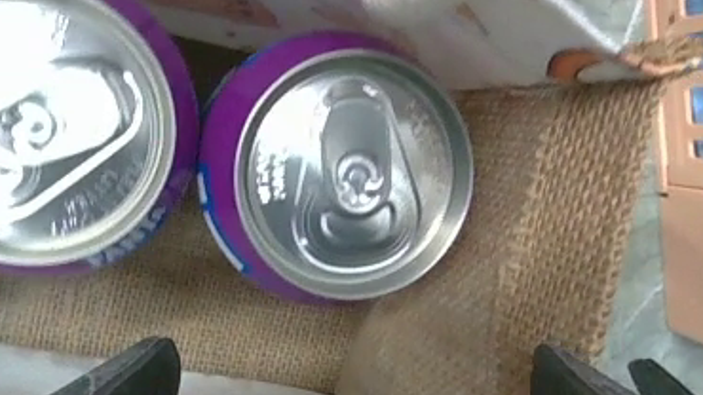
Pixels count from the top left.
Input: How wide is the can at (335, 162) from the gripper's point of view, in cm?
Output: Approx. 6.0cm.
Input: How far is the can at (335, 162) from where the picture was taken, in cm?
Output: Approx. 15.9cm.
